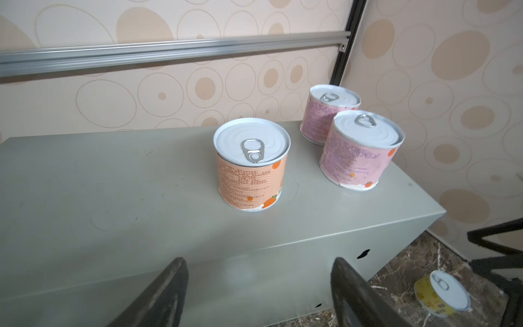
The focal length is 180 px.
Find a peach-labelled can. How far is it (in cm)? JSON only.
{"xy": [365, 139], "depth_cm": 19.1}
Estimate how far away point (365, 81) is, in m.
0.682
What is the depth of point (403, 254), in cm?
53.1
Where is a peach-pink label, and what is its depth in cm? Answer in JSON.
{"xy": [249, 188], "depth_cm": 17.2}
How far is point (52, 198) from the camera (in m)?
0.189
